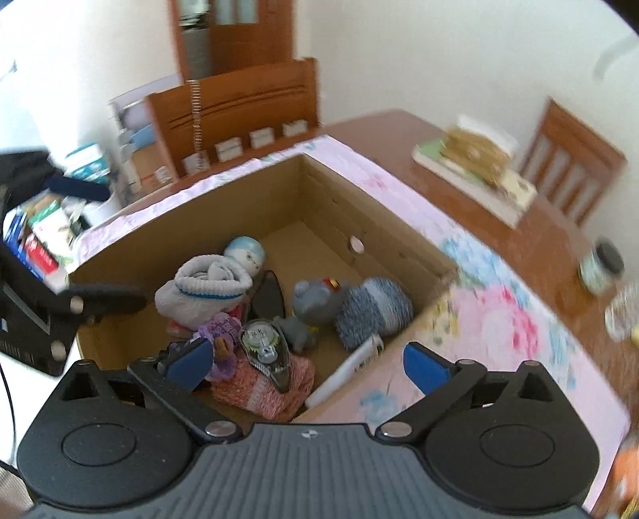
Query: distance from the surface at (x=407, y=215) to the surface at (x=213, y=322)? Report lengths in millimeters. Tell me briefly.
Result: Straight-line distance, the surface at (x=407, y=215) to the surface at (x=213, y=322): 305 mm.
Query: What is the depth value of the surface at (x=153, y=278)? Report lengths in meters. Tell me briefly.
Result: The surface at (x=153, y=278) appears at a camera distance of 0.295 m.
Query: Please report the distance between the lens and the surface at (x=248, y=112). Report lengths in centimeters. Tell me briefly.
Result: Along the camera's viewing axis, the surface at (x=248, y=112) is 57.7 cm out.
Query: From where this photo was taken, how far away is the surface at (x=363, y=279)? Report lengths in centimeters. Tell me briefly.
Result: Seen from the camera, the surface at (x=363, y=279) lies at a depth of 34.8 cm.
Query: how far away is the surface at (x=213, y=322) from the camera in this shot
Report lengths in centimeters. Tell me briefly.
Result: From the lens, the surface at (x=213, y=322) is about 27.6 cm away.
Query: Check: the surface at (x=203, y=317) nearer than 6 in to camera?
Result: no
